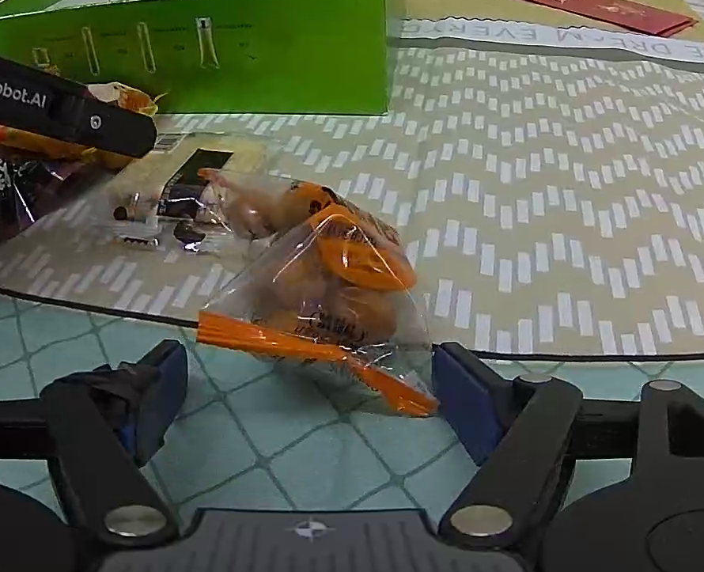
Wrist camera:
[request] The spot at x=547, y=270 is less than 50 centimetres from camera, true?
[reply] Yes.
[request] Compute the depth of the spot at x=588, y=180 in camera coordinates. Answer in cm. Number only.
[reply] 24.8
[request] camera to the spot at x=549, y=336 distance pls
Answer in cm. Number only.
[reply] 18.1
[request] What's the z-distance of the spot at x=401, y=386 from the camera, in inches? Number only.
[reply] 6.0
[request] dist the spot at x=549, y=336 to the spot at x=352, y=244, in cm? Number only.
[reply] 7.9
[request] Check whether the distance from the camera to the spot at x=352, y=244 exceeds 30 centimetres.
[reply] No.
